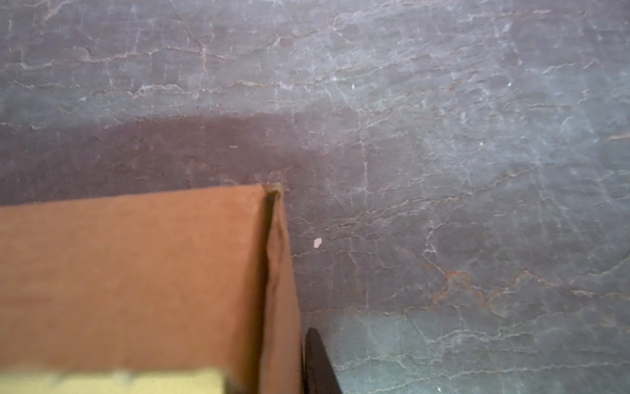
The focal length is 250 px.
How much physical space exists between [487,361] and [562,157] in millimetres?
157

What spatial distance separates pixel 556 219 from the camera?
202 mm

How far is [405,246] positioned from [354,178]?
5.9 cm

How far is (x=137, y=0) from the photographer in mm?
241

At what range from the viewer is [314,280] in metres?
0.178

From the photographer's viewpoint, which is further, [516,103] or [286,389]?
[516,103]

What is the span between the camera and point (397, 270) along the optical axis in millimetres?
184

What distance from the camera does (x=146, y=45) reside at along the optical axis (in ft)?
0.741

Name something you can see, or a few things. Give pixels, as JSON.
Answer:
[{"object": "box wall", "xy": [110, 285]}]

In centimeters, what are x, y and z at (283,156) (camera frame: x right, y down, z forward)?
(-2.6, -3.0, 20.3)

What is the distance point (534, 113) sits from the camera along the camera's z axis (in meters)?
0.227

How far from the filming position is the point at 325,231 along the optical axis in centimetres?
18.8

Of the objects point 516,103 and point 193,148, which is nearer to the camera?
point 193,148

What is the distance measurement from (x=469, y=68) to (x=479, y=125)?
0.175 ft

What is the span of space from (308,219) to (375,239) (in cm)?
4.9

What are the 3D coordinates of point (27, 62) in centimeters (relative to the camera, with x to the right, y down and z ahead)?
(-26.9, -11.8, 21.4)

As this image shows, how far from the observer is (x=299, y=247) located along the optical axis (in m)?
0.184
